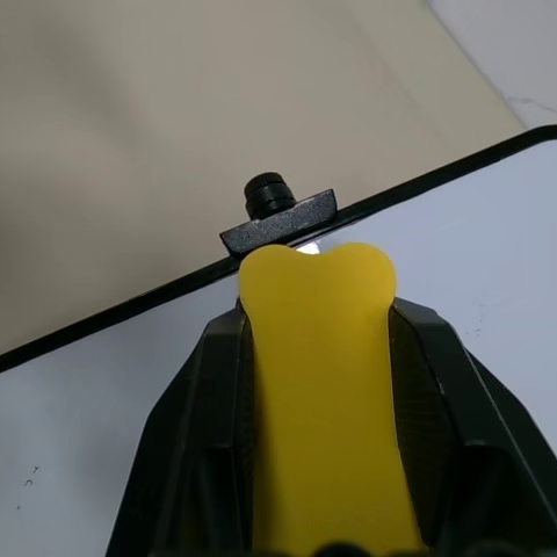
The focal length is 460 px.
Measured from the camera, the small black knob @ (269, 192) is 12.0 centimeters away.
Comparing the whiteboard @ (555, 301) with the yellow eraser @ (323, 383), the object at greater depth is the whiteboard.
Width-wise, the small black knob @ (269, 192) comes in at 1.2 centimeters.
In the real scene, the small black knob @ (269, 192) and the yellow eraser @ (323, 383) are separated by 5.4 centimeters, point to point.
